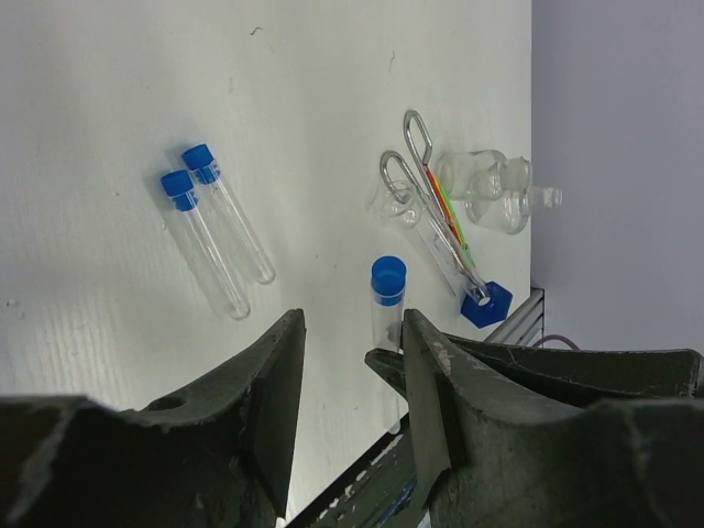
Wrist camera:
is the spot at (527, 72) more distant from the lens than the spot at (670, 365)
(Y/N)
Y.

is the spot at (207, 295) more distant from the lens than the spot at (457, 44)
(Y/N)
N.

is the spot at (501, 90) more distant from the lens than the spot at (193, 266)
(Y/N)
Y.

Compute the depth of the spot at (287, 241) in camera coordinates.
Around 26.4 centimetres.

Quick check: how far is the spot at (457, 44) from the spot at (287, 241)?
Around 29.3 centimetres.

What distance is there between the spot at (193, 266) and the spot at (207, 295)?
Around 1.7 centimetres.

